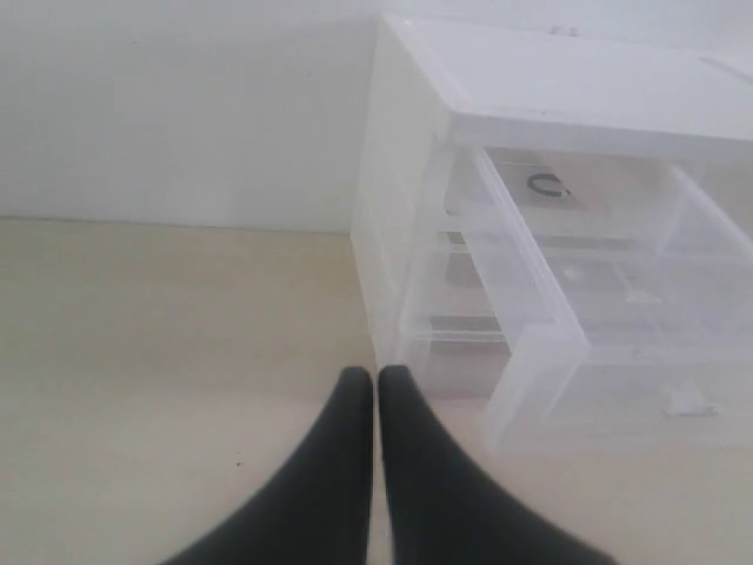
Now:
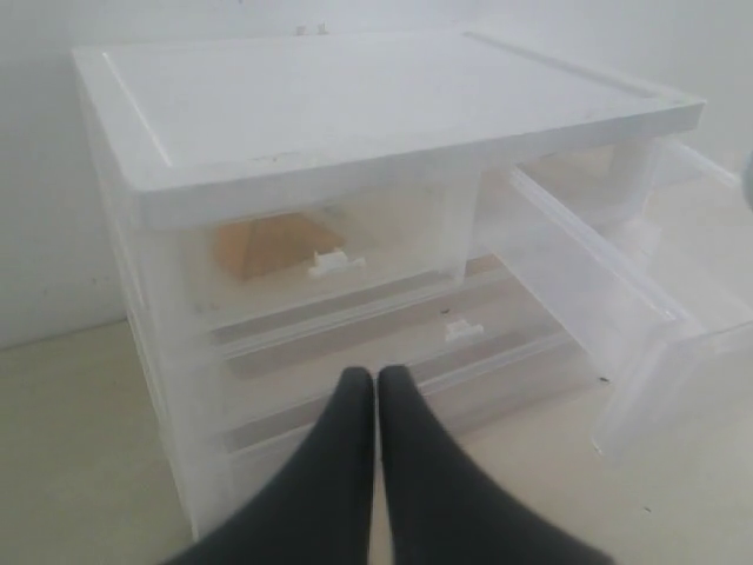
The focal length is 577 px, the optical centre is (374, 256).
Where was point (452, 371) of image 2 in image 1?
[618, 334]
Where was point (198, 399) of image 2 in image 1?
[429, 279]
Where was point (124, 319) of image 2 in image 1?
[346, 234]
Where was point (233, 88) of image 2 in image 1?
[505, 62]
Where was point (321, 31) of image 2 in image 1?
[573, 33]
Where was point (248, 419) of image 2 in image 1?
[452, 311]
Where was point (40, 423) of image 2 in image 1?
[283, 284]
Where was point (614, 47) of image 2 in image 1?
out of view
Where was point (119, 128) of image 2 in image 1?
[432, 72]
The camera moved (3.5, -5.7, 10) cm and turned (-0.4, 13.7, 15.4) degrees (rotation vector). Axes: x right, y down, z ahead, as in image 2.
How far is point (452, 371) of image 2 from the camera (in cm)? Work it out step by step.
Match in image 1: (618, 334)
Lens distortion: small
Corrected for the turn = (618, 334) rotated by (0.4, -13.7, -15.4) degrees = (479, 279)
Shift in y = 279 − 371 = -92 px
Pixels from centre = 279 − 256 = 23 px
Depth = (focal length × move down − pixels from centre × move ahead) / shift = (577 × (-5.7) − 23 × 10) / (-92) = (-3288.9 − 230) / (-92) = -3518.9 / (-92) = 38.2 cm
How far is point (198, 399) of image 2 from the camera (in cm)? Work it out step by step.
Match in image 1: (429, 279)
Lens distortion: small
Corrected for the turn = (429, 279) rotated by (0.4, -13.7, -15.4) degrees = (296, 278)
Shift in y = 278 − 399 = -121 px
Pixels from centre = 278 − 256 = 22 px
Depth = (focal length × move down − pixels from centre × move ahead) / shift = (577 × (-5.7) − 22 × 10) / (-121) = (-3288.9 − 220) / (-121) = -3508.9 / (-121) = 29.0 cm
